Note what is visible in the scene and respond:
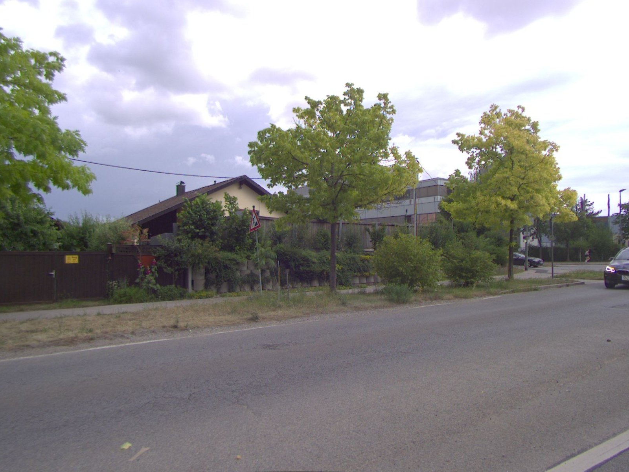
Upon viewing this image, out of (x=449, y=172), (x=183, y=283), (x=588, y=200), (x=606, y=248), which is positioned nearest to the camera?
(x=183, y=283)

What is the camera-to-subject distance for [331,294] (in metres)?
11.3

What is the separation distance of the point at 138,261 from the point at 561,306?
12.7 metres

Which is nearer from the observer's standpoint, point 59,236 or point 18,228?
point 18,228

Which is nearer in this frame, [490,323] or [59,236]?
[490,323]

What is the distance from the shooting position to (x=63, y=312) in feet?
33.2

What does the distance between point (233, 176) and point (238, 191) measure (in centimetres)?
141

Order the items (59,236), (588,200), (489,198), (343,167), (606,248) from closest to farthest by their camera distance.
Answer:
(343,167) < (489,198) < (59,236) < (606,248) < (588,200)

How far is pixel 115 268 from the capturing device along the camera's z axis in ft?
42.9

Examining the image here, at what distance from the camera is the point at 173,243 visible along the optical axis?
13.8m

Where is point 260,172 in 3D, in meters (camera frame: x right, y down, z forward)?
(-1.88, -2.09, 13.26)

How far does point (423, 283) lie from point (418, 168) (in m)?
3.89

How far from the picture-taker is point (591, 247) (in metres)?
48.7

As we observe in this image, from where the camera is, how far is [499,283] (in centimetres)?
1456

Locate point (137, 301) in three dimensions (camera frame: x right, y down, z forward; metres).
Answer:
(-5.85, 2.09, 12.56)

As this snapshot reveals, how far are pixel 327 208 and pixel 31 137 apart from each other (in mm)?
7672

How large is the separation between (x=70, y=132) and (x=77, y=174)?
5.00 feet

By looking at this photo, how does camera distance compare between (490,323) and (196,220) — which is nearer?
(490,323)

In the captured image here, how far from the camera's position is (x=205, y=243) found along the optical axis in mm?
14636

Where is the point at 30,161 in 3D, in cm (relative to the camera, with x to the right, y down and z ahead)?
(-582, -147, 775)

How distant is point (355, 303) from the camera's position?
32.2 ft

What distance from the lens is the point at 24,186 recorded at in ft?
27.3

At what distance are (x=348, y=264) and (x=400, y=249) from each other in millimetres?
6010
